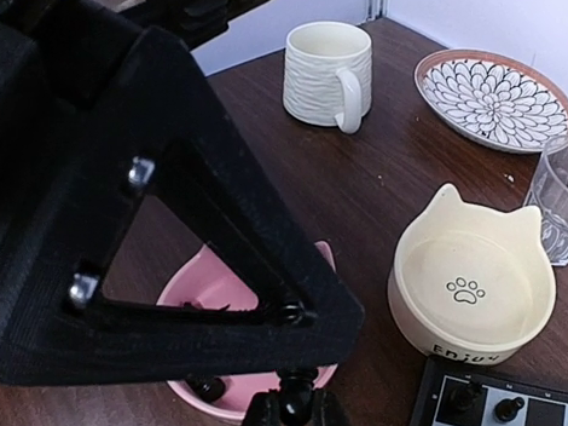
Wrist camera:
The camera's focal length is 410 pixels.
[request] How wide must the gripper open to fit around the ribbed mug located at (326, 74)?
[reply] ~0.093 meters.
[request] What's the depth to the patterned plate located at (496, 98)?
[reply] ~0.468 meters.
